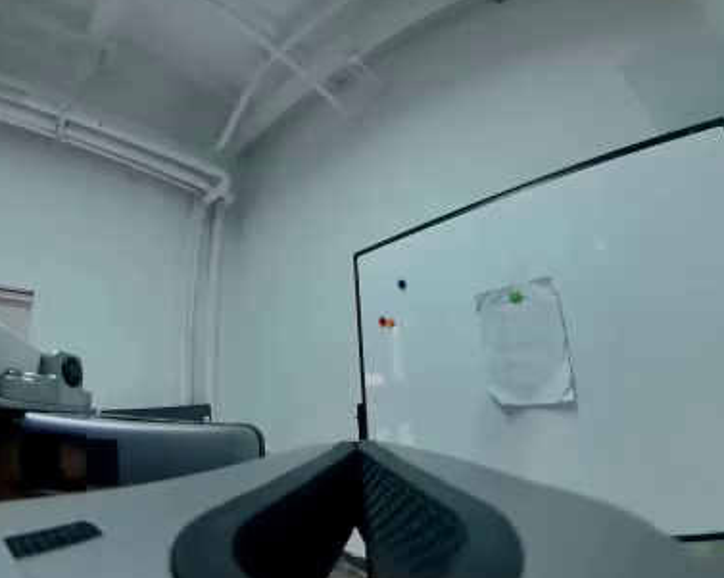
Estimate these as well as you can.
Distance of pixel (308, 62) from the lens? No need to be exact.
About 70 inches.
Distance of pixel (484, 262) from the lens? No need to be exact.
About 29 inches.
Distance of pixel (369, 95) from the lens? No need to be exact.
About 75 inches.
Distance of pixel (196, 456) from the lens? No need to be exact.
About 4 inches.
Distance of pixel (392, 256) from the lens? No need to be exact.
About 38 inches.
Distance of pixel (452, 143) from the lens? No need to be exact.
About 57 inches.
